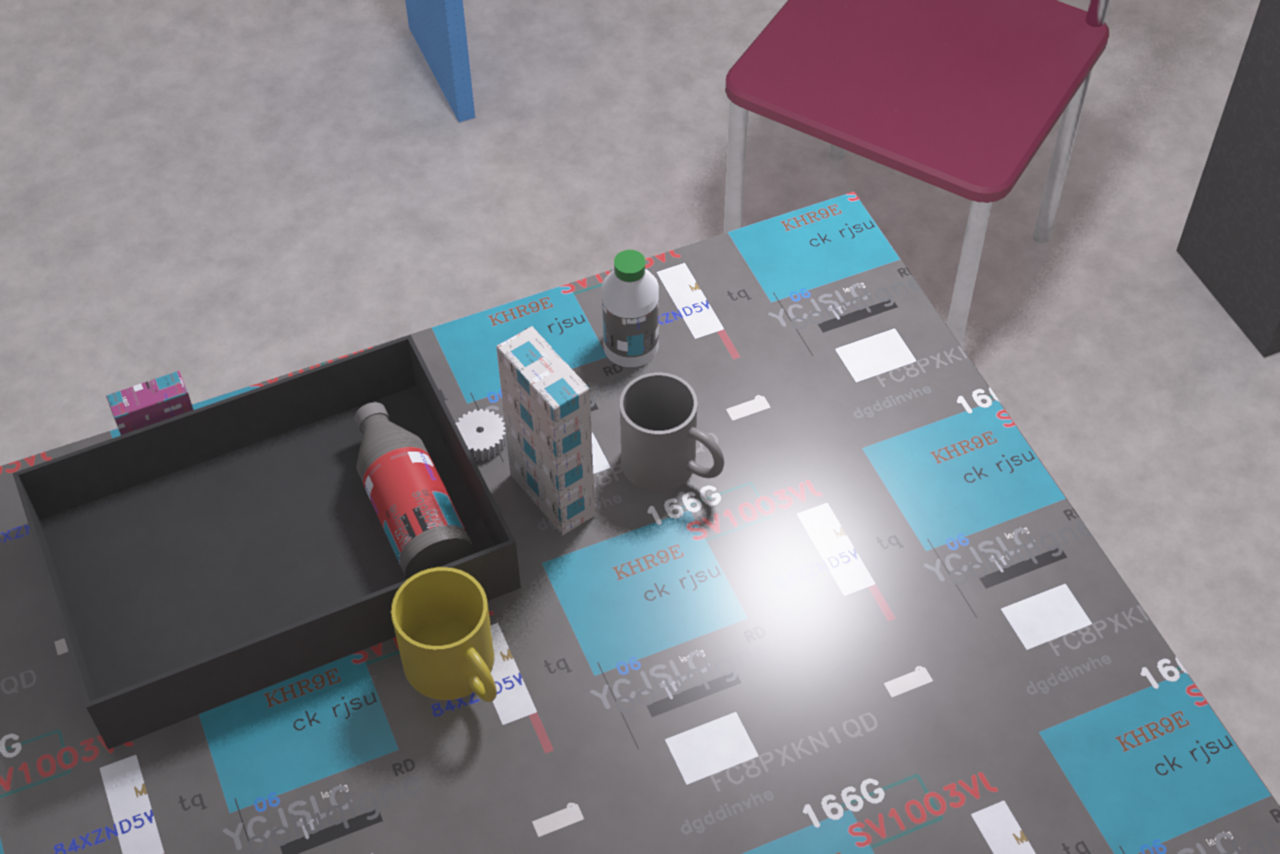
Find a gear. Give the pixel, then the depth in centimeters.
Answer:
(483,433), 172.1 centimeters

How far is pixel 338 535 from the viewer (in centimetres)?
166.9

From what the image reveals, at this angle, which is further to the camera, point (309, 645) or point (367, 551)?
point (367, 551)

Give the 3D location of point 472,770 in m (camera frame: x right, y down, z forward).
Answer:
(-0.141, 0.289, 1.529)

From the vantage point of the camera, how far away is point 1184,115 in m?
3.19

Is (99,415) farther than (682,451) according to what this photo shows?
Yes

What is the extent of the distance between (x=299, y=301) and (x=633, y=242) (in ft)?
1.82

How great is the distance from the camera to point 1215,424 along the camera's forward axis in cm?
277.8

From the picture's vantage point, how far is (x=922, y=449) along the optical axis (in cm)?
172.8

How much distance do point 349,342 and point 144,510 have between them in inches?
47.99

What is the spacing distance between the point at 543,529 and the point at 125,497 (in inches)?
15.48

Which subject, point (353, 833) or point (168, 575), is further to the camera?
point (168, 575)

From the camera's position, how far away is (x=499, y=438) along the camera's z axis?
1717mm

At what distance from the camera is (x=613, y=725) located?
5.097 ft

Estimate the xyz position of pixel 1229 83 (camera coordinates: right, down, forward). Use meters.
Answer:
(1.050, -0.612, 3.235)

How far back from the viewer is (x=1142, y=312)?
291.5 centimetres

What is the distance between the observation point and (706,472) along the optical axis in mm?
1676

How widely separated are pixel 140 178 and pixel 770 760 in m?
1.98
